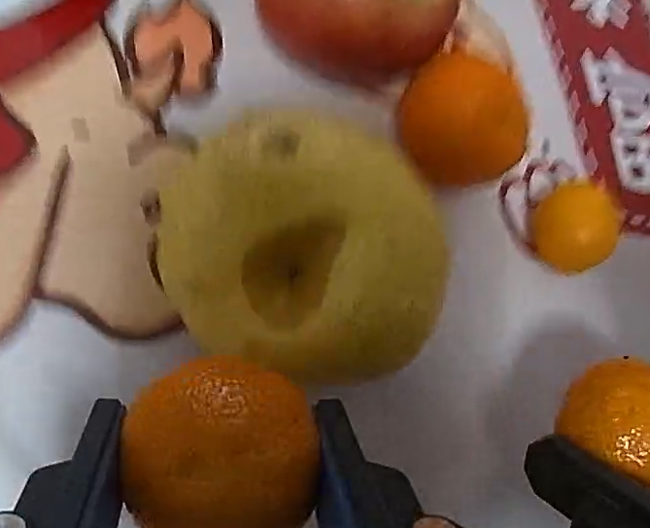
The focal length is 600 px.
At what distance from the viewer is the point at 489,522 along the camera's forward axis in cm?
18.5

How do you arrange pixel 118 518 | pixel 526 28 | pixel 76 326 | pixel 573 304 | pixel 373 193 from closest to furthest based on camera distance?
pixel 118 518
pixel 373 193
pixel 76 326
pixel 573 304
pixel 526 28

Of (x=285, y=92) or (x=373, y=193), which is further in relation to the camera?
(x=285, y=92)

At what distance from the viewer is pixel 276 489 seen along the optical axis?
3.82 inches

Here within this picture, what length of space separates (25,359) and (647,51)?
326mm

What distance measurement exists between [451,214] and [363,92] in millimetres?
53

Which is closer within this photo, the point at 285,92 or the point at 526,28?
the point at 285,92

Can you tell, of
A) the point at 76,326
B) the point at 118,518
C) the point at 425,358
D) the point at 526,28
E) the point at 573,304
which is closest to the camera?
the point at 118,518

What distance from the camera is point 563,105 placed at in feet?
0.794

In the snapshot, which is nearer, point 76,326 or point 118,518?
point 118,518

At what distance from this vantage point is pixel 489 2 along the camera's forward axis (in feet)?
0.804

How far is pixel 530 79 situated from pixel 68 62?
7.30 inches

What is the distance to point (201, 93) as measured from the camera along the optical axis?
0.190 m

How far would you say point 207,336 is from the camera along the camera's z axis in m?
0.145

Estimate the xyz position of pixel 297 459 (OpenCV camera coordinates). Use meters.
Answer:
(-0.004, 0.034, 0.100)

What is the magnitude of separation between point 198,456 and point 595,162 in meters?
0.215

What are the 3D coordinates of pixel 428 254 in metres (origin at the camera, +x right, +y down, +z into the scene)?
(0.025, -0.002, 0.139)

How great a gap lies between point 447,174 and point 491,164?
1.6 centimetres

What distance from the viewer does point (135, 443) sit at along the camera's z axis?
98 millimetres

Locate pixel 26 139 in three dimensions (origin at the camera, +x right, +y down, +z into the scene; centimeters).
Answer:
(-9.2, -4.0, 16.8)

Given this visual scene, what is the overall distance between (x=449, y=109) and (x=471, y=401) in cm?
9.4

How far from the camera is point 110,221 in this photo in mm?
170

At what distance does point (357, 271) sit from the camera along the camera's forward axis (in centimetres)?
13.3
